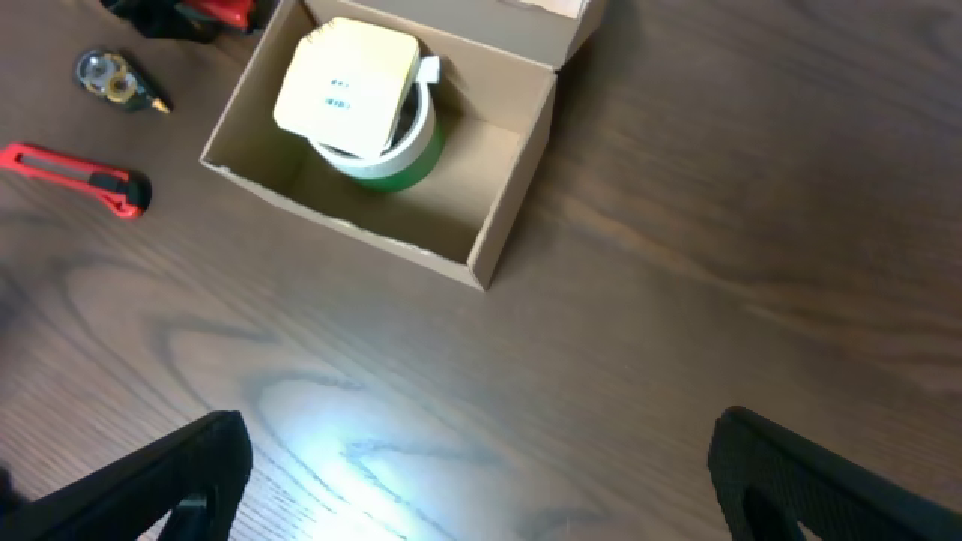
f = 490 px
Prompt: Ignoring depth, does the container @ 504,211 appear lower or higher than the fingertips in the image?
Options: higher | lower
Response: higher

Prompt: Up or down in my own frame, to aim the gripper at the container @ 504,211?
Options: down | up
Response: down

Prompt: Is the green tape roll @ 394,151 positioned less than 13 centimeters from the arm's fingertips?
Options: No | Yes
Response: No

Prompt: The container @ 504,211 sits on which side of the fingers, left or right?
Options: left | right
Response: right

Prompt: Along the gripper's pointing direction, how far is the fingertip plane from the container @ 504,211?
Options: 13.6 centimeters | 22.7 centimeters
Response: 22.7 centimeters

